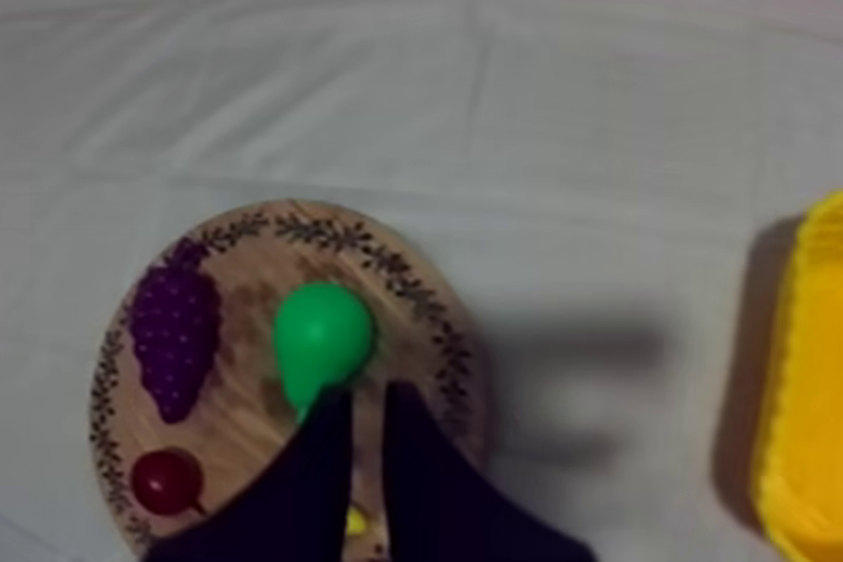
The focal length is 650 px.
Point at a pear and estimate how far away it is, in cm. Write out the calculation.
Pixel: (321, 336)
Edge pixels: (278, 372), (364, 303)
Apparent size = sqrt((364 - 278)**2 + (372 - 303)**2) = 110 px
True size ~ 7.0 cm
Depth = focal length * true size / apparent size = 650 * 7.0 / 110 = 41.4 cm
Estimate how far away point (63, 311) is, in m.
0.513
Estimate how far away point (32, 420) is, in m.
0.487
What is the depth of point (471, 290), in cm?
42.9
